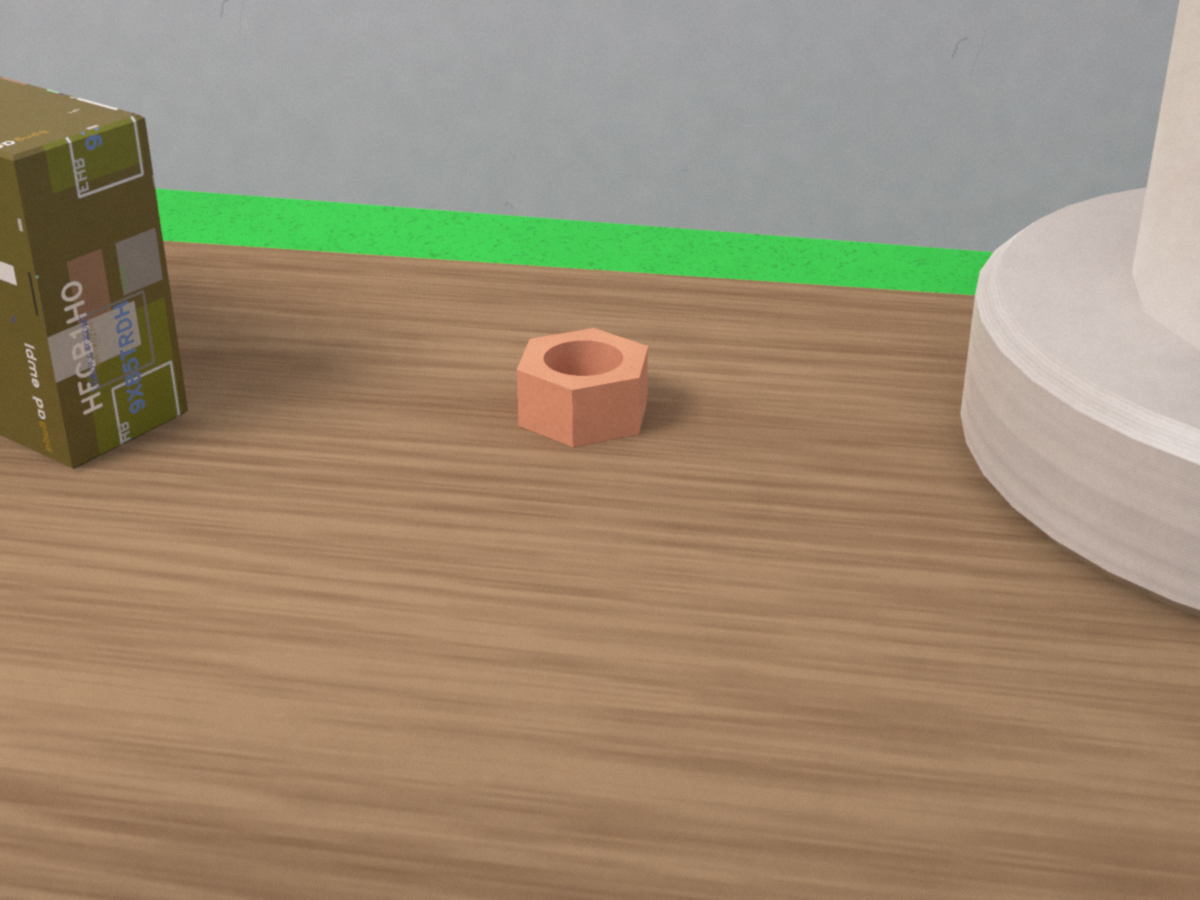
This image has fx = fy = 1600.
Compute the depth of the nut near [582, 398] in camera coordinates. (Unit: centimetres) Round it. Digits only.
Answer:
33
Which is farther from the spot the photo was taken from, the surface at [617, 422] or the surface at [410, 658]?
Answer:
surface at [617, 422]
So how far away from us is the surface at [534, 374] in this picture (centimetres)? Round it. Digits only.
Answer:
33
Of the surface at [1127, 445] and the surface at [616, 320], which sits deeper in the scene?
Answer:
surface at [616, 320]
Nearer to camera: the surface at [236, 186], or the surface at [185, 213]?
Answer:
surface at [185, 213]
